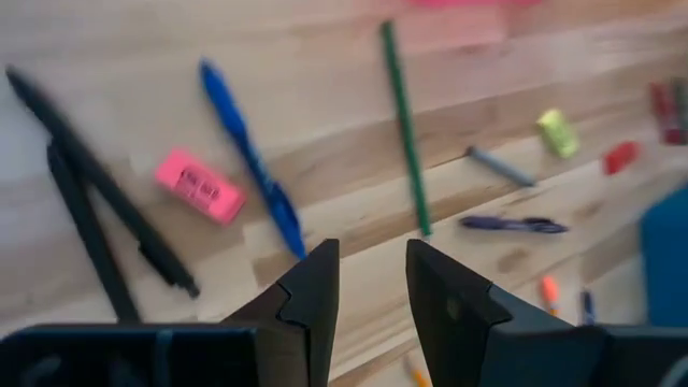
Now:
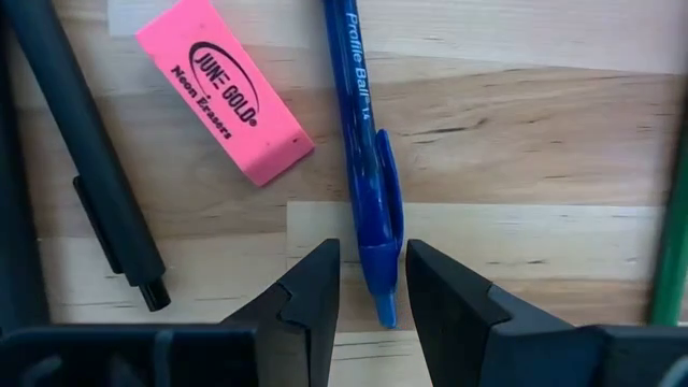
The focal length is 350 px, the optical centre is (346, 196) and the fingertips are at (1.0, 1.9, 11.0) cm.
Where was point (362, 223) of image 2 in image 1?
[280, 225]
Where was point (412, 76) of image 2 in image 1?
[281, 154]
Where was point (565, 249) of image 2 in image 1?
[374, 207]
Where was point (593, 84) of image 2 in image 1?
[357, 132]
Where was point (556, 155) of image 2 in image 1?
[354, 167]
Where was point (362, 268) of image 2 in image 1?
[287, 245]
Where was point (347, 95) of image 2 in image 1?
[257, 173]
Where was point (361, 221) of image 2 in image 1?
[280, 224]
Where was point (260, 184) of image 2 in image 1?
[226, 224]
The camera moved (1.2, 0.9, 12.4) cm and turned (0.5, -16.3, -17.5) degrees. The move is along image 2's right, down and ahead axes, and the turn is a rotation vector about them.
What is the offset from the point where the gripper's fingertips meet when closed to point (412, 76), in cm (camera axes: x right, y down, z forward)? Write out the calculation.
In image 1: (281, 154)
Lens distortion: small
With the camera's turn undone = (281, 154) rotated by (-0.5, 16.3, 17.5) degrees = (395, 155)
Shift in y = 155 - 76 = 79 px
Pixels from centre = 155 - 196 = -41 px
Depth = (focal length · move down - pixels from centre · move ahead) / shift = (350 · 0.9 - (-41) · 12.4) / 79 = (315 - (-508.4)) / 79 = 823.4 / 79 = 10.4 cm
Right of the camera = (x - centre x) · depth / focal length = (412 - 346) · 10.4 / 350 = 2.0 cm
Down from the camera = (y - centre y) · depth / focal length = (76 - 196) · 10.4 / 350 = -3.6 cm
From the fingertips = (right, down, depth) - fingertips = (2.0, -3.6, 10.4) - (1.0, 1.9, 11.0) = (1.0, -5.5, -0.6) cm
Between the fingers? no
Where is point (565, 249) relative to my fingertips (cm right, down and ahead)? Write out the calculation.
In image 1: (374, 207)
Lens distortion: small
With the camera's turn undone = (374, 207) rotated by (-0.5, 16.3, 17.5) degrees = (472, 235)
Shift in x = 472 - 565 = -93 px
Pixels from centre = 472 - 346 = 126 px
Depth = (focal length · move right - pixels from centre · move ahead) / shift = (350 · 1.2 - 126 · 12.4) / (-93) = (420 - 1562.4) / (-93) = -1142.4 / (-93) = 12.3 cm
Right of the camera = (x - centre x) · depth / focal length = (565 - 346) · 12.3 / 350 = 7.7 cm
Down from the camera = (y - centre y) · depth / focal length = (249 - 196) · 12.3 / 350 = 1.9 cm
From the fingertips = (right, down, depth) - fingertips = (7.7, 1.9, 12.3) - (1.0, 1.9, 11.0) = (6.7, 0.0, 1.3) cm
Between the fingers? no
